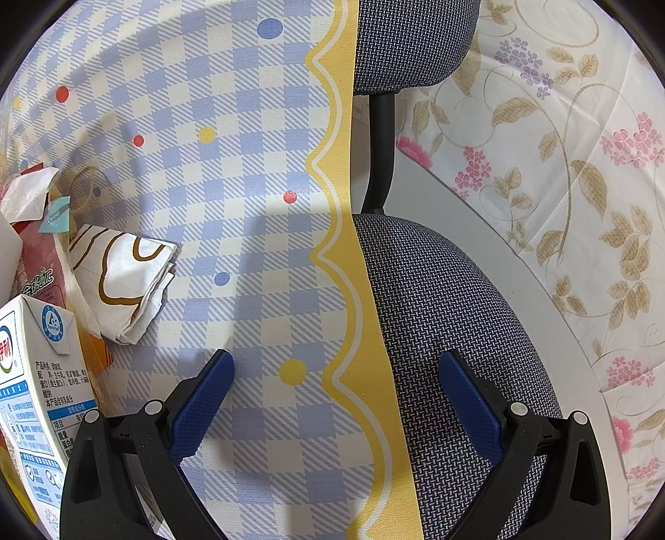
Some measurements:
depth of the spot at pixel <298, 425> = 96 millimeters.
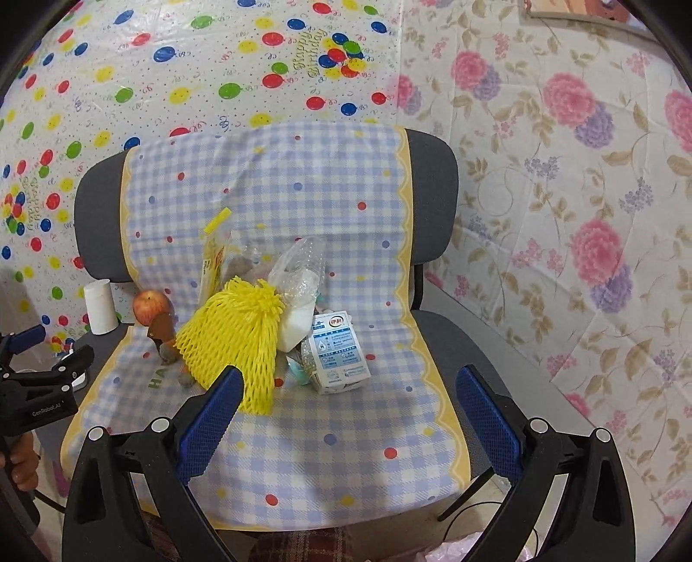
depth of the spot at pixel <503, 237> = 491 millimeters.
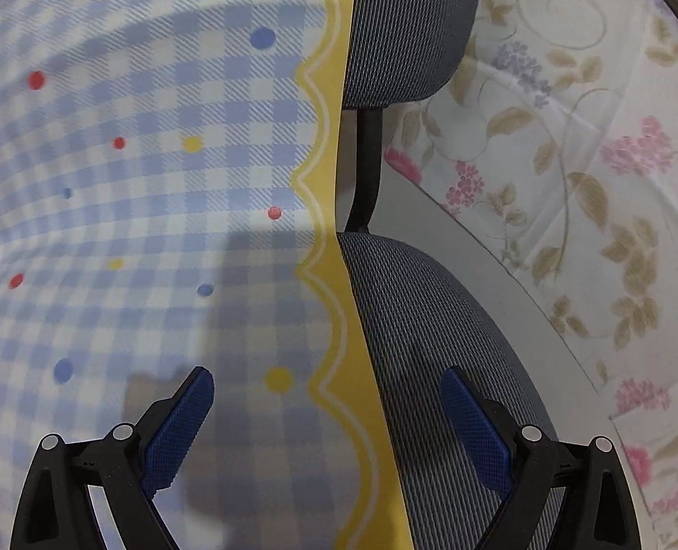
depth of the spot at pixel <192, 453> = 99 millimeters.
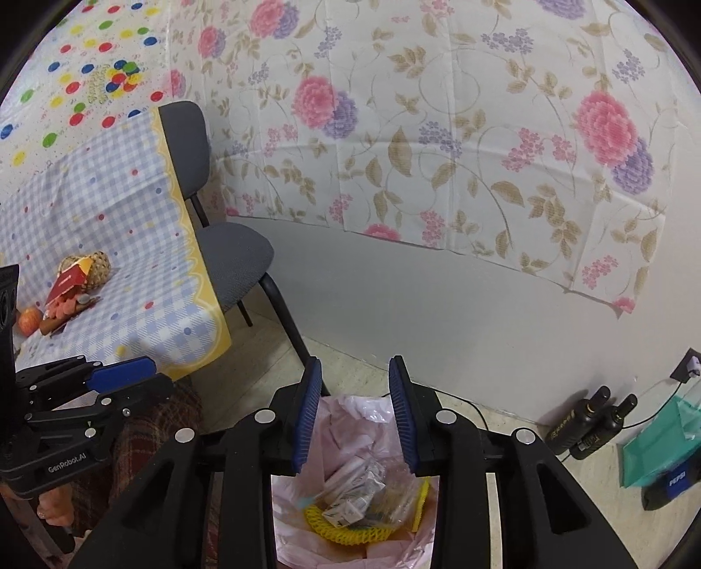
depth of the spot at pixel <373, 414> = 366 millimeters.
